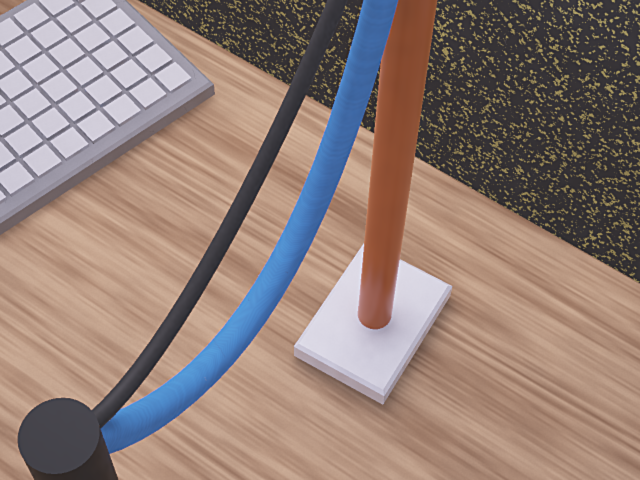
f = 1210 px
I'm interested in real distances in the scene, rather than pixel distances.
**Question:** Pixel column 204, row 286 and pixel column 568, row 411: distance? Tell me briefly.
**Answer:** Approximately 32.3 cm.

**Question:** Pixel column 74, row 113 and pixel column 320, row 95: distance? Tell me briefly.
**Answer:** Approximately 40.6 cm.

**Question:** Pixel column 416, row 317 and pixel column 51, row 420: distance? Tell me briefly.
**Answer:** Approximately 34.1 cm.

**Question:** Camera-to-pixel column 416, row 317 range? Tell me briefly.
**Answer:** Maybe 65.3 cm.

**Question:** Is the distance from the camera to pixel column 320, row 95 greater than the distance to pixel column 51, row 420?
**Answer:** Yep.

**Question:** Is the distance from the camera to pixel column 568, row 411 greater than the distance to pixel column 204, row 286?
**Answer:** Yep.

